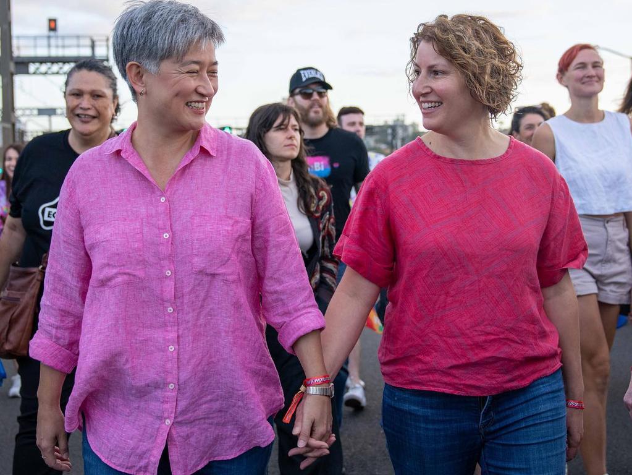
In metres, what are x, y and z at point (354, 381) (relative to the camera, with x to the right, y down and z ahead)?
(0.30, 1.11, 5.95)

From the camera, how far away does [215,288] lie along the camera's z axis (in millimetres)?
2182

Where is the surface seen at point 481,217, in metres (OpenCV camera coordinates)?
(0.51, -0.06, 2.37)

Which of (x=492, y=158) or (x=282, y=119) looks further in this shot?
(x=282, y=119)

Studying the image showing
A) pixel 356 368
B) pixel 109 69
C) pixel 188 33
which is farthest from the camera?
pixel 356 368

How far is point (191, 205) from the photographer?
2.20 metres

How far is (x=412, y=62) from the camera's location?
2586 mm

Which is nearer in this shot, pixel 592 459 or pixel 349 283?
pixel 349 283

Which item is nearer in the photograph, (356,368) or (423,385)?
(423,385)

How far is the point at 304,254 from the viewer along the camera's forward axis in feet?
13.1

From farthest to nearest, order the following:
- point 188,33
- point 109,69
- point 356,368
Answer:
point 356,368
point 109,69
point 188,33

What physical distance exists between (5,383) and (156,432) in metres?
5.38

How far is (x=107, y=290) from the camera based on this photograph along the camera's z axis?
7.16 ft

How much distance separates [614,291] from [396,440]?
2.18 metres

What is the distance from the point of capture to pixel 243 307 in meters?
2.24

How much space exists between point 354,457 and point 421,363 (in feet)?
8.58

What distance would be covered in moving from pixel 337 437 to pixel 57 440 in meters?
1.83

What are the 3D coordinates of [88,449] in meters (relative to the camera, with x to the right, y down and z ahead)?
(-0.68, 0.64, 2.30)

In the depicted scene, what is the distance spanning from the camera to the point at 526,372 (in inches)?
94.0

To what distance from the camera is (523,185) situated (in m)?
2.44

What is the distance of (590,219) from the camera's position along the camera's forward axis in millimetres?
4219

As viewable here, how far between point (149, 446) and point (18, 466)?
1.42m

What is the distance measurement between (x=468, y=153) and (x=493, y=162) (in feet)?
0.28
